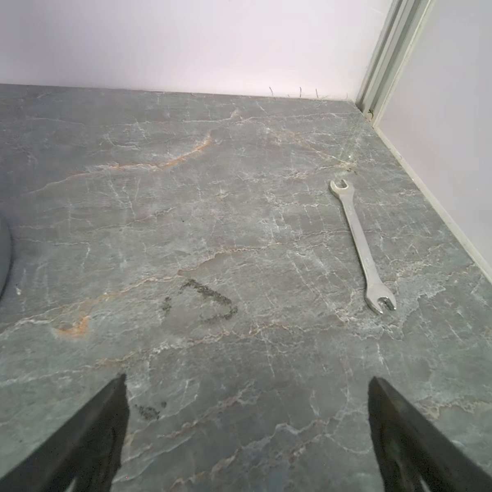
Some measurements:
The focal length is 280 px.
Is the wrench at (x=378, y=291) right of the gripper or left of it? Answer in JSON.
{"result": "right"}
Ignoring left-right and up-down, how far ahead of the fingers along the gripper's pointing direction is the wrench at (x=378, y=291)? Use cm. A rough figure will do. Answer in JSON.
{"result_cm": 10}
